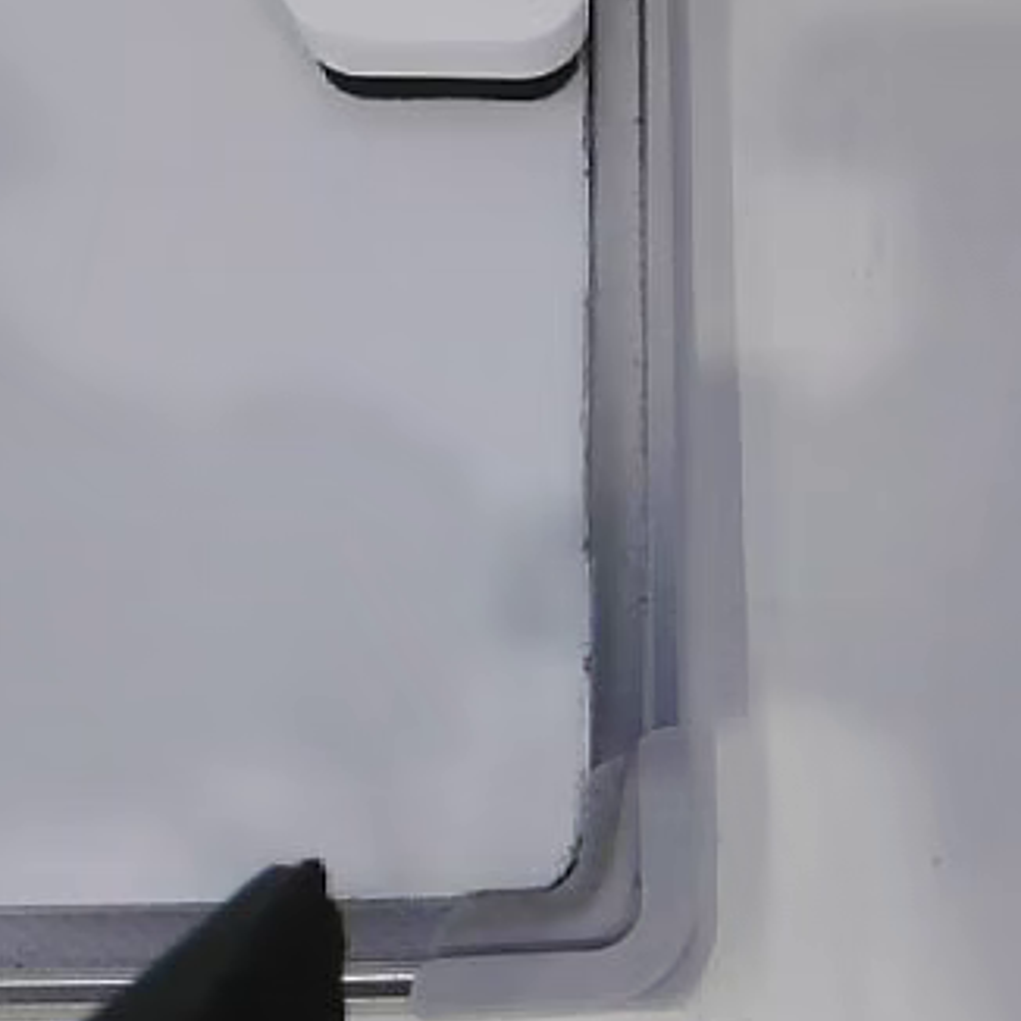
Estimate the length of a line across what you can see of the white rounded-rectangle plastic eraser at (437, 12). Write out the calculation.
Physical size ≈ 5.8 cm
Endpoints: (289, 12), (587, 12)
Size in the image = 587 - 289 = 298 px
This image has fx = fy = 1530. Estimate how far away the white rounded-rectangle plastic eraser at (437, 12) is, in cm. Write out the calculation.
Distance from the camera = focal length * physical size / size in the image = 1530 * 5.8 / 298 = 29.8 cm
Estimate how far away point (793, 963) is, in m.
0.270
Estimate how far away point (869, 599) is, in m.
0.293
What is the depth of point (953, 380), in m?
0.309
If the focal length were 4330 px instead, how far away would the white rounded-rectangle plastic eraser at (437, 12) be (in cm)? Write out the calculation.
Distance from the camera = focal length * physical size / size in the image = 4330 * 5.8 / 298 = 84.3 cm
